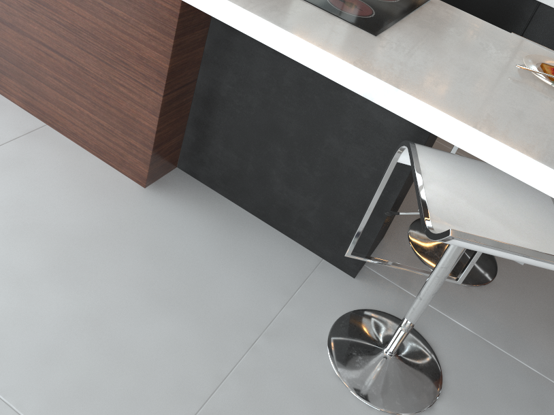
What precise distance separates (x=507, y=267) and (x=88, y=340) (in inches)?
60.1

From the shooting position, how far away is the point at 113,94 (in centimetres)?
190

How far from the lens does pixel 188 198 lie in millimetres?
2058

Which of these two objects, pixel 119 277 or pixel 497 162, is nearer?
pixel 497 162

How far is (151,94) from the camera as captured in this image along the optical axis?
1821 mm

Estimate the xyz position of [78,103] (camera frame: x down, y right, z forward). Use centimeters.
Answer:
(-35, -67, 200)

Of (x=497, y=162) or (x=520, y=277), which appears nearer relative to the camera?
(x=497, y=162)

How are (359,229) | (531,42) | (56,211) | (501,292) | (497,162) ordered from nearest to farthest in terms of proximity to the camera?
1. (497,162)
2. (359,229)
3. (56,211)
4. (531,42)
5. (501,292)

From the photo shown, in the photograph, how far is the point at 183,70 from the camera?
1823 mm

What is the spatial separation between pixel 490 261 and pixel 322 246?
693 millimetres

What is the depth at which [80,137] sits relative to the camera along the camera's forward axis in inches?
81.8

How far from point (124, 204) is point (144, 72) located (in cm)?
44

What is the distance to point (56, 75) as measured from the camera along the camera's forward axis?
1993 millimetres

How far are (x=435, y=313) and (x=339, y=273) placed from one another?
33 cm

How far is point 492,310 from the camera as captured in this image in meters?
2.07

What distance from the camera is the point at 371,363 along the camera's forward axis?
1727 millimetres

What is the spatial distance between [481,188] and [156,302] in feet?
3.02

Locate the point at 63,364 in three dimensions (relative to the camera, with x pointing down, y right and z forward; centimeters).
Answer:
(38, -52, 148)

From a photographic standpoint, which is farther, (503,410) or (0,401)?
(503,410)

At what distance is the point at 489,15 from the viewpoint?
267 cm

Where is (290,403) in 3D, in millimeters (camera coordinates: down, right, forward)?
(504, 36, 1583)

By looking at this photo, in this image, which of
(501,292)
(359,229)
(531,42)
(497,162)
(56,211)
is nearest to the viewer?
(497,162)

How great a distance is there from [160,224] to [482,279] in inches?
45.2
